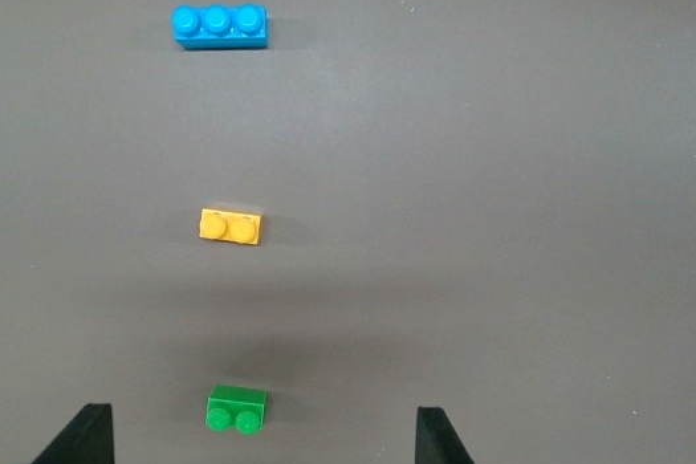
wrist image vertical delta from the gripper axis to the yellow block:
3cm up
fingertip aim correction toward the blue three-stud brick seen at [218, 25]:
7cm left and 23cm up
the blue three-stud brick seen at [218, 25] along-axis offset from fingertips:
38cm
depth reading for the green two-stud brick seen at [235, 406]:
57cm
fingertip plane to the yellow block:
38cm
the yellow block left-right relation to gripper:
left
left/right shift for the green two-stud brick seen at [235, 406]:
6cm left
